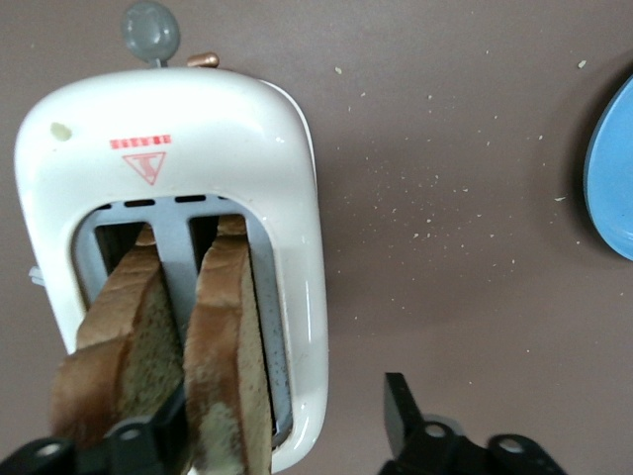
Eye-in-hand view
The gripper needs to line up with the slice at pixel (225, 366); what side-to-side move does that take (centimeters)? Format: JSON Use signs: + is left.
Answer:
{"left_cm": 1.9}
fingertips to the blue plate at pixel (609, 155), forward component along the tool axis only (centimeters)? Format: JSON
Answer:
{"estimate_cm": 17.0}
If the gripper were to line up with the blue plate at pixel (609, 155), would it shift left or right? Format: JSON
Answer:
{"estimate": "right"}
